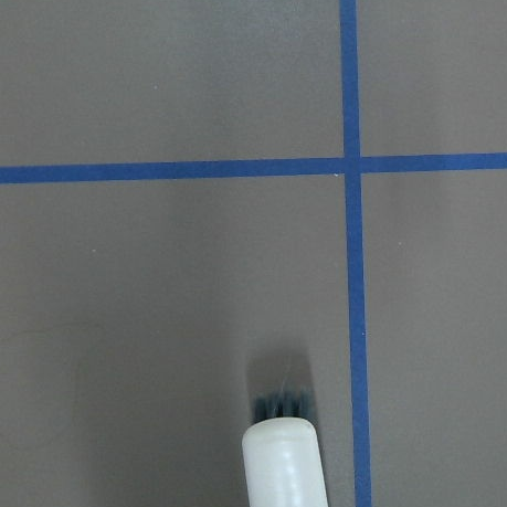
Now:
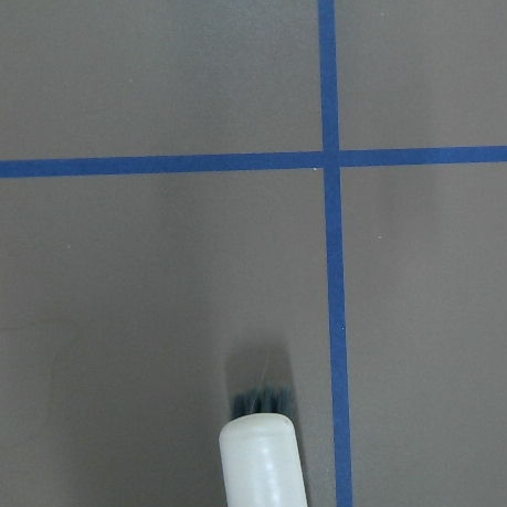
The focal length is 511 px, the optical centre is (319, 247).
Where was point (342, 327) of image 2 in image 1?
[362, 332]
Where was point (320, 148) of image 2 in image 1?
[342, 154]
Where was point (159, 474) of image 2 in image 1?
[181, 476]
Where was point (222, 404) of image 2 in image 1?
[244, 408]
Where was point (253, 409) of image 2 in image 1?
[275, 413]
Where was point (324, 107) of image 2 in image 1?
[345, 114]
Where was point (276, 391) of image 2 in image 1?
[297, 395]
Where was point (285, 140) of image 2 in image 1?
[306, 147]
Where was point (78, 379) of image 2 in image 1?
[102, 381]
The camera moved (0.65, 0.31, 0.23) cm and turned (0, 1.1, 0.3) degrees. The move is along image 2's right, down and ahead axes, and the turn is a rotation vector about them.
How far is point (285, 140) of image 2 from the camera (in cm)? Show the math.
Match in image 1: (306, 147)
Lens distortion: small
With the camera's turn undone = (306, 147) rotated by (0, -1.1, -0.3) degrees = (296, 147)
Disparity in x = 296 - 285 = 11 px
Pixels from centre = 296 - 319 = -23 px
Depth = (focal length * move right - pixels from centre * move ahead) / disparity = (511 * 0.65 - (-23) * 0.23) / 11 = (332.15 - (-5.29)) / 11 = 337.44 / 11 = 30.7 cm
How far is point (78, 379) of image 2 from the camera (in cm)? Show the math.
Match in image 1: (102, 381)
Lens distortion: small
With the camera's turn undone = (102, 381) rotated by (0, -1.1, -0.3) degrees = (91, 383)
Disparity in x = 91 - 78 = 13 px
Pixels from centre = 91 - 319 = -228 px
Depth = (focal length * move right - pixels from centre * move ahead) / disparity = (511 * 0.65 - (-228) * 0.23) / 13 = (332.15 - (-52.44)) / 13 = 384.59 / 13 = 29.6 cm
